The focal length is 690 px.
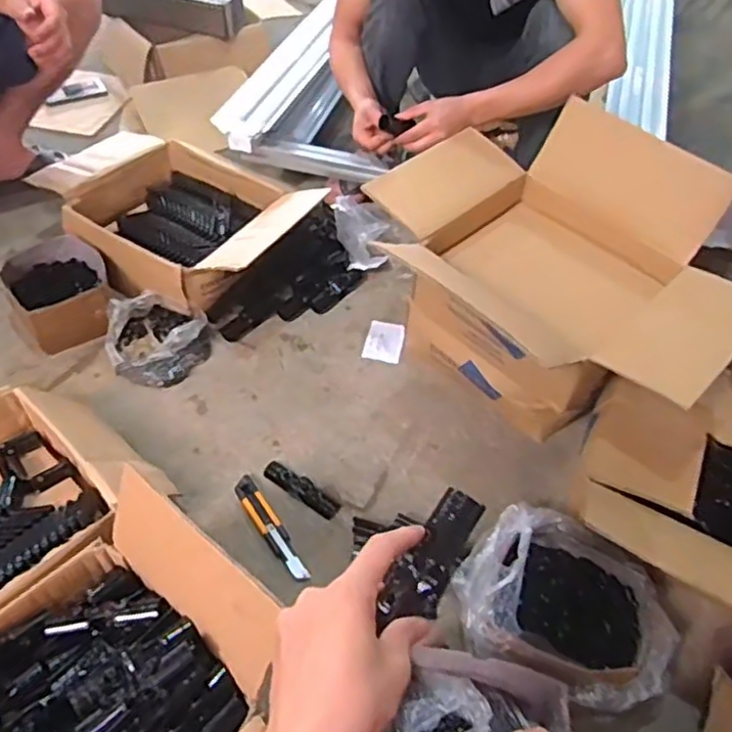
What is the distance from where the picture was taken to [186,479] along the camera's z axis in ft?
3.47

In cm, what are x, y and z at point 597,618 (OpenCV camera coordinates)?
(29.9, 32.5, 88.8)

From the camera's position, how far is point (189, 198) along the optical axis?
4.592 feet

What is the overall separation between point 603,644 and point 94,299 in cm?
96.1

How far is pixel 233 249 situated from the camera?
45.67 inches

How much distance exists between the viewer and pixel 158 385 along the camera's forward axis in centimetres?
116.2

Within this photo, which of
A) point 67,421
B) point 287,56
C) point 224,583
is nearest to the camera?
point 224,583

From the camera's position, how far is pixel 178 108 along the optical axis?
65.86 inches

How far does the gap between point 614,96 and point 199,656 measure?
1.39 metres

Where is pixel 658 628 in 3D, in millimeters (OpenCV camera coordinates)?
(367, 329, 863)

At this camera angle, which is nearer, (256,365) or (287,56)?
(256,365)

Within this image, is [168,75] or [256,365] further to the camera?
[168,75]

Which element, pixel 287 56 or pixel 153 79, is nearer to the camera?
pixel 287 56

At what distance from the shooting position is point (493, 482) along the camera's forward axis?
1.07 meters

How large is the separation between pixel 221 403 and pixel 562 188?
665 millimetres

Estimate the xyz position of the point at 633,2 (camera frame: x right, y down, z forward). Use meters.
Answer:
(0.729, -0.991, 1.878)

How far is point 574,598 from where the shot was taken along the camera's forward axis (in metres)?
0.90

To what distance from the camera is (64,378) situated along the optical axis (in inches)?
45.11

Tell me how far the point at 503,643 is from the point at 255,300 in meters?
0.76

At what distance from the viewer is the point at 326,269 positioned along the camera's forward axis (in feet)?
4.30

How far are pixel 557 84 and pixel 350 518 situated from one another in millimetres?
771

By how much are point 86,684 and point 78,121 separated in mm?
1467

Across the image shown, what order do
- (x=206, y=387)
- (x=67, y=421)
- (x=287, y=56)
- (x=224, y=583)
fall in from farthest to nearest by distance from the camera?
(x=287, y=56)
(x=206, y=387)
(x=67, y=421)
(x=224, y=583)
